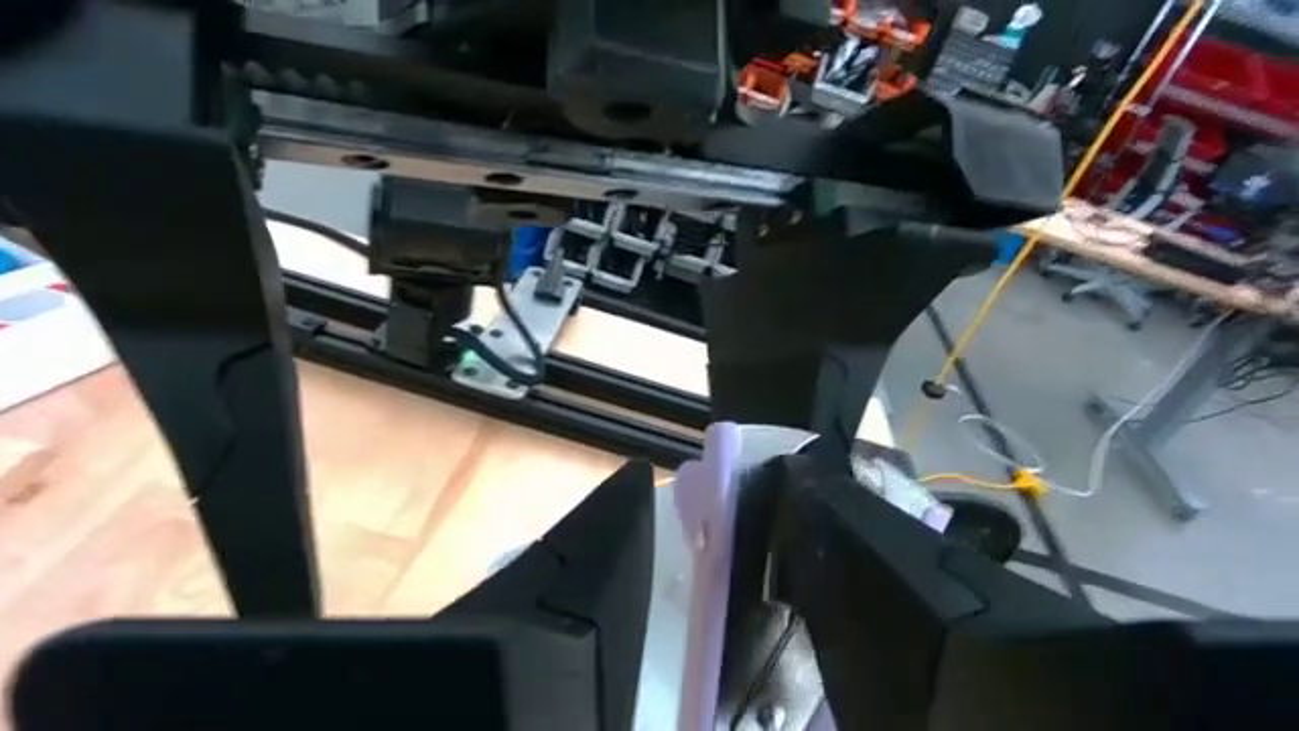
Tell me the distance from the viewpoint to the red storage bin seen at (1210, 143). 150.7 inches
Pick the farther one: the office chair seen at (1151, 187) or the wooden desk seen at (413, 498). the office chair
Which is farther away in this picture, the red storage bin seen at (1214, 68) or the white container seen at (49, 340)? the red storage bin
